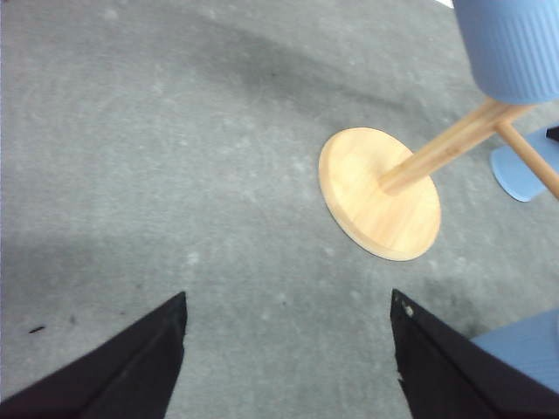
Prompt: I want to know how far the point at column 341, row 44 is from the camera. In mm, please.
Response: That's 515 millimetres.

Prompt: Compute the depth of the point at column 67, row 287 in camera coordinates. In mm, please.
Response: Maybe 252 millimetres.

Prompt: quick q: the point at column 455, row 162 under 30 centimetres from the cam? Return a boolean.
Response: False

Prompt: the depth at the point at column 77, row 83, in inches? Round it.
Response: Depth: 12 inches.

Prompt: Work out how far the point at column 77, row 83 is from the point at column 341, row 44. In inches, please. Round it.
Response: Close to 13 inches.

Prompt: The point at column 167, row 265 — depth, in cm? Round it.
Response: 29 centimetres or so.

